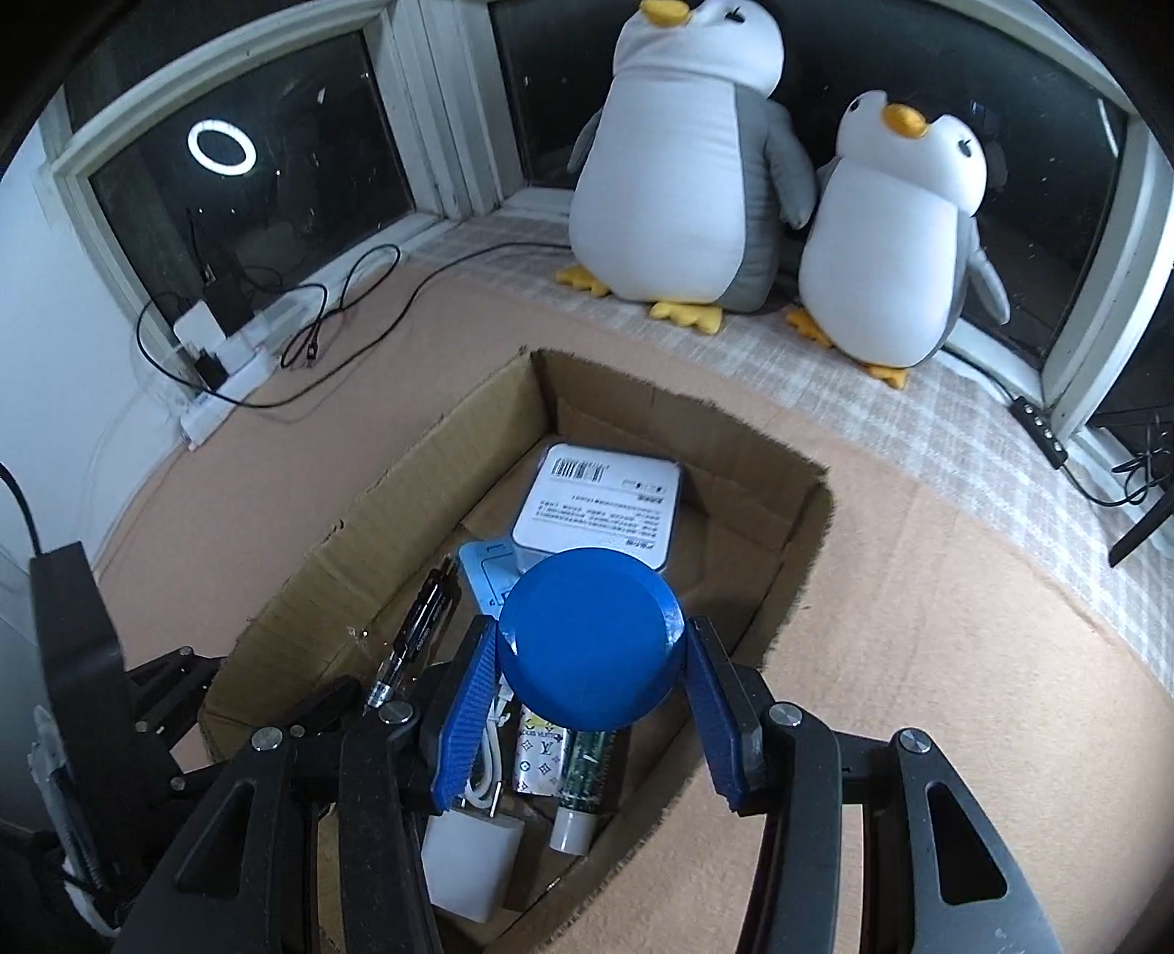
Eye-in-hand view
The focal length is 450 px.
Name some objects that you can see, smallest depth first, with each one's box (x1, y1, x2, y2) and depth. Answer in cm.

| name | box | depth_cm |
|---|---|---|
| white power adapter | [421, 809, 525, 923] | 12.9 |
| white cable | [465, 721, 503, 809] | 14.6 |
| green tube | [550, 732, 615, 855] | 15.1 |
| white patterned lighter | [514, 706, 572, 795] | 16.6 |
| cardboard box | [201, 351, 832, 954] | 20.6 |
| black pen | [366, 557, 459, 709] | 21.2 |
| black cable | [280, 243, 402, 369] | 38.5 |

